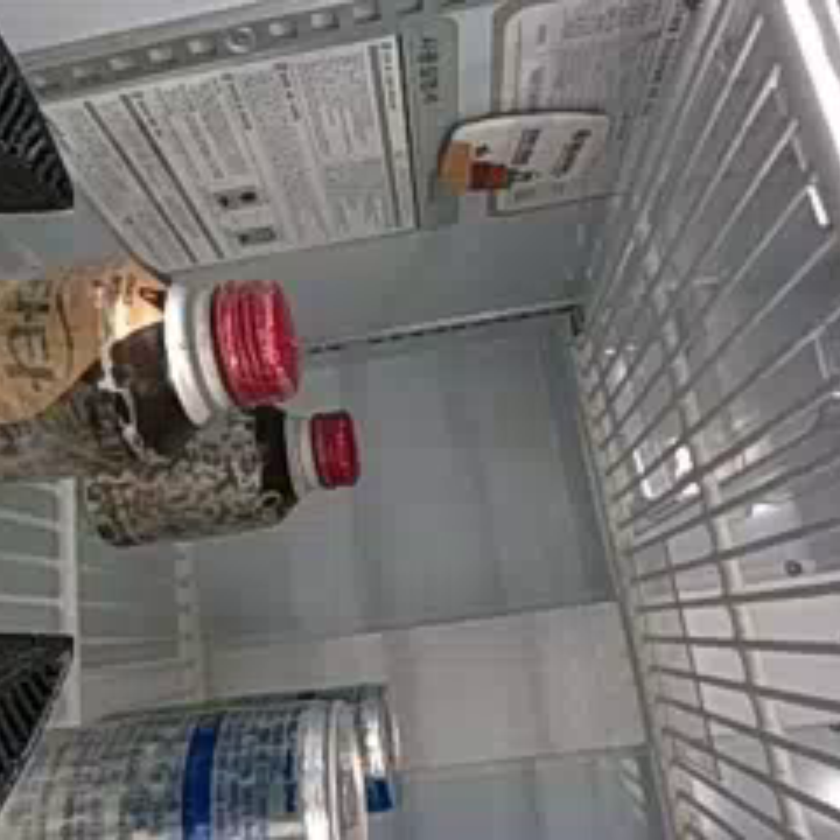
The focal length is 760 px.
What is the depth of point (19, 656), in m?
0.151
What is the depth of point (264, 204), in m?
0.351
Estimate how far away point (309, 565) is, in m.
0.511
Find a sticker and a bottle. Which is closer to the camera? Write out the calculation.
Sticker: at (243, 162), depth ≈ 31.9 cm
Bottle: at (43, 376), depth ≈ 20.5 cm
Depths: 20.5 < 31.9
Closer: bottle
